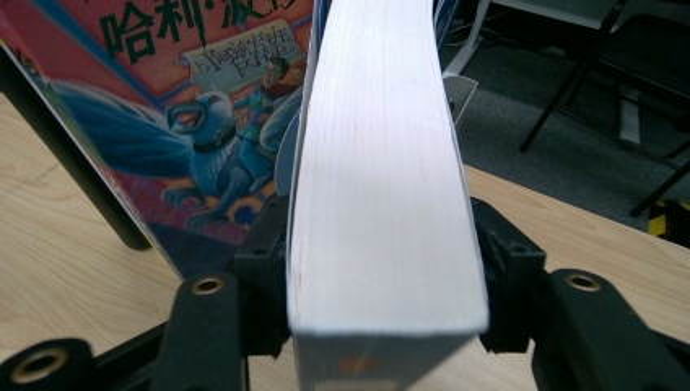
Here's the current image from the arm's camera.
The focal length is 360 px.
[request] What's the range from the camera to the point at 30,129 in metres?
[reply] 0.400 m
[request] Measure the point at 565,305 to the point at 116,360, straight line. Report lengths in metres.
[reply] 0.078 m
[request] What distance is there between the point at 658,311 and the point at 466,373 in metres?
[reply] 0.190 m
